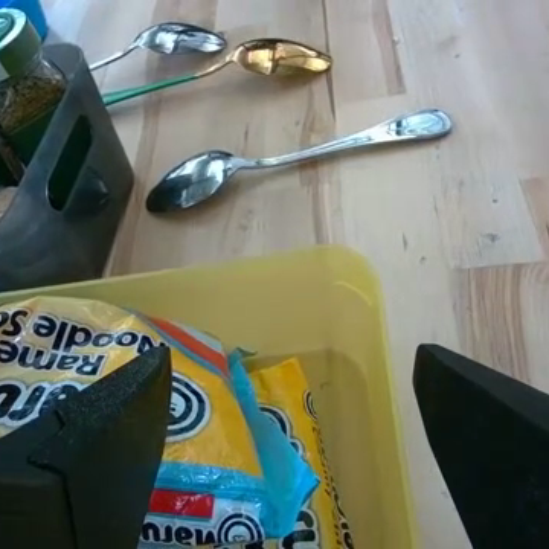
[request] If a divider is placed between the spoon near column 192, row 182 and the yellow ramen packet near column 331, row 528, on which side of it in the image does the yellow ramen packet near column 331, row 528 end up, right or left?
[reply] right
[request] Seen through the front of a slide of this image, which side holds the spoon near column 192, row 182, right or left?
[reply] left
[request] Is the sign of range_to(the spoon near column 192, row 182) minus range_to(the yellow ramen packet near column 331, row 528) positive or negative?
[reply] positive
